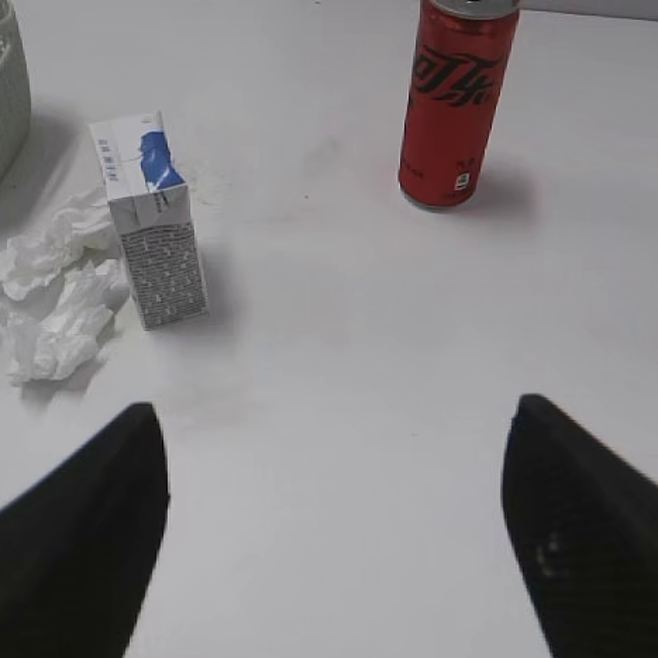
**Question:** How far are the gripper fingertips from the carton at (151, 221)? Use metres. No need to be exact. Just the number.
**Answer:** 0.25

